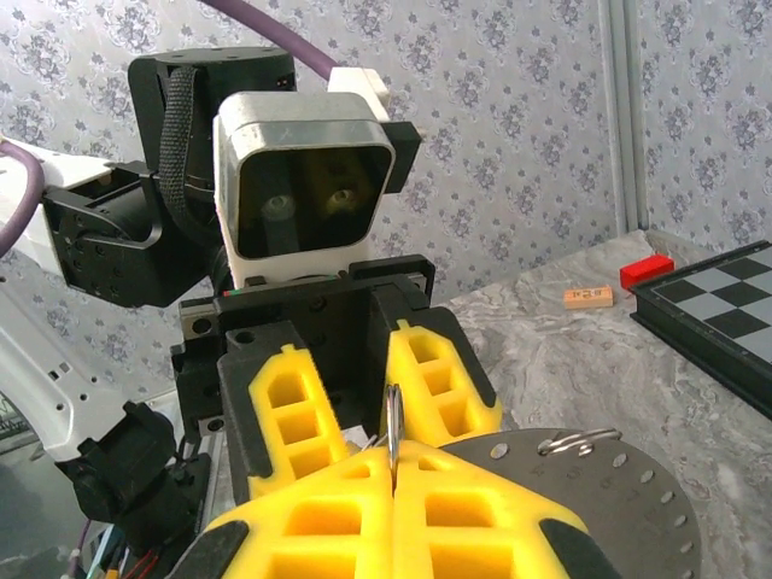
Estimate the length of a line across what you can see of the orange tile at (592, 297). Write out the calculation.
Physical size ~ 6.3 cm
Edges: (563, 300), (613, 295)
Size in pixels = sqrt((613 - 563)**2 + (300 - 295)**2) = 50 px
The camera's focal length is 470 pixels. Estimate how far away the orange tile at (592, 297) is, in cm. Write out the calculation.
Depth = focal length * physical size / size in pixels = 470 * 6.3 / 50 = 59.2 cm
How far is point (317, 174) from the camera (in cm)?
12.9
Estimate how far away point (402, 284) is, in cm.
17.4
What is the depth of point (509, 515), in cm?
6.5
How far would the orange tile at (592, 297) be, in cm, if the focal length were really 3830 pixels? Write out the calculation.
Depth = focal length * physical size / size in pixels = 3830 * 6.3 / 50 = 482.6 cm
